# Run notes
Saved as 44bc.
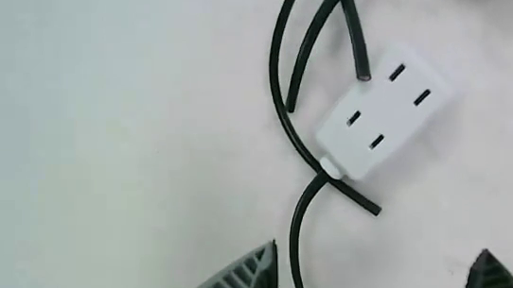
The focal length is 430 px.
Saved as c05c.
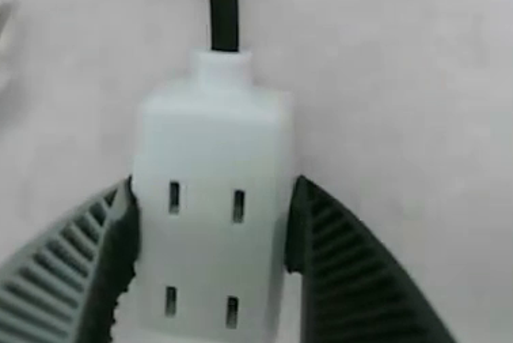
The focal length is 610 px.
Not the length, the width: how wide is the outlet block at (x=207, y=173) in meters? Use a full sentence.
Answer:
The outlet block at (x=207, y=173) is approximately 0.030 metres in width.
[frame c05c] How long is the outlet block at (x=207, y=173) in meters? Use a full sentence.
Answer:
Judging from the image, the outlet block at (x=207, y=173) is about 0.055 metres long.
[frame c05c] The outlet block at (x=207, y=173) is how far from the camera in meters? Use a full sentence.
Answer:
The estimated depth of the outlet block at (x=207, y=173) from the camera is 0.114 metres.
